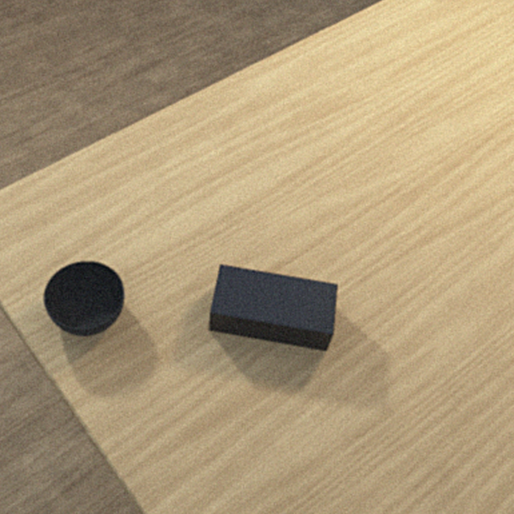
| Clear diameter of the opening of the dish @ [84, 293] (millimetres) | 70 |
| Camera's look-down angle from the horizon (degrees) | 55 |
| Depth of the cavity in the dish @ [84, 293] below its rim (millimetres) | 26 |
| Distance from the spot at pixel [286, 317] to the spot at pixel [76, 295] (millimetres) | 196 |
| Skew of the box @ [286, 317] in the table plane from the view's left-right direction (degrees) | 8 |
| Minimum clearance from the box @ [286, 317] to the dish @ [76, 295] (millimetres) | 78 |
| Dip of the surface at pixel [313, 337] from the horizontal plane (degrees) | 89 |
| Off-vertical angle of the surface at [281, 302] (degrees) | 90 |
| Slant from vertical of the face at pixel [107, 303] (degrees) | 90 |
